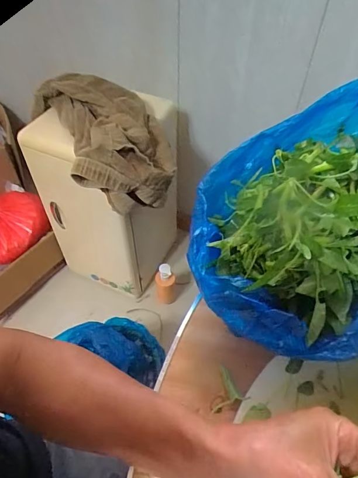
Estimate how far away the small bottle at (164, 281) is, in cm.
121.4
